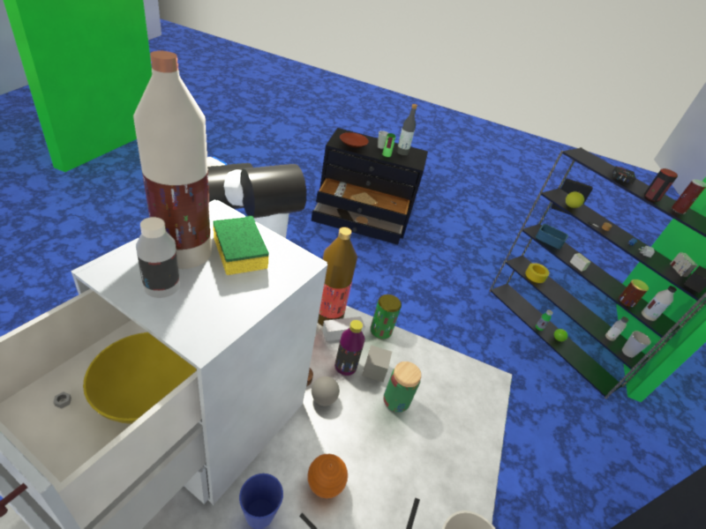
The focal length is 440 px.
deeper of the nut at pixel (x=60, y=398) and the ball at pixel (x=325, y=391) = The ball.
range to the bottle at pixel (x=337, y=277) = 112.2 cm.
the cup at pixel (x=260, y=499) depth = 87.5 cm.
the spot at pixel (x=596, y=273) depth (from camera) = 215.9 cm.
the spot at pixel (x=622, y=398) range from camera = 220.2 cm.
viewer distance to the spot at pixel (x=257, y=202) = 89.6 cm.
the bottle at pixel (x=337, y=277) / the spot at pixel (x=319, y=492) distance = 49.0 cm.
